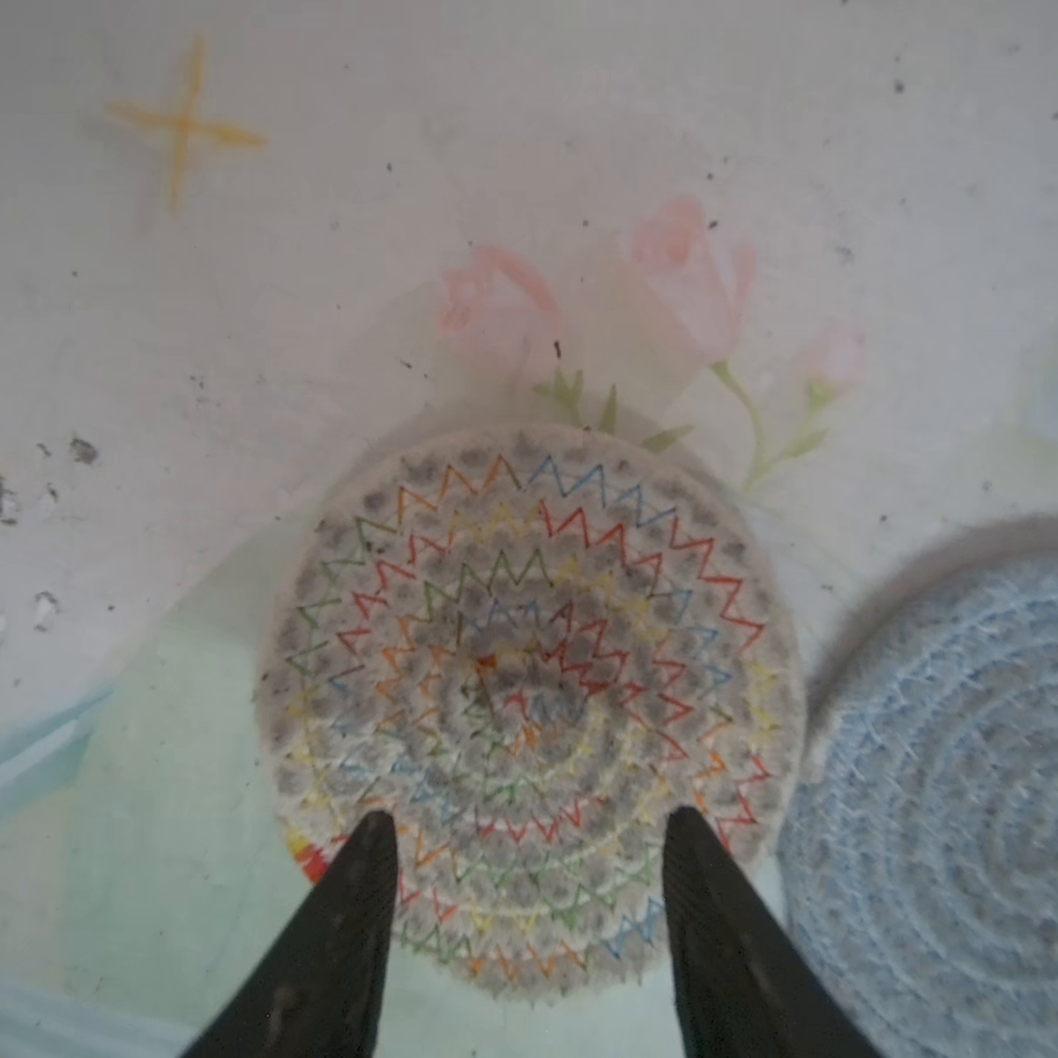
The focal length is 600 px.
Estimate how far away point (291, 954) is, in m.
0.07
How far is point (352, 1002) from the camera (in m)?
0.07
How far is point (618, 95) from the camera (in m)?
0.12
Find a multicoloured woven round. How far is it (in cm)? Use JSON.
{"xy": [533, 666], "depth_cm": 11.6}
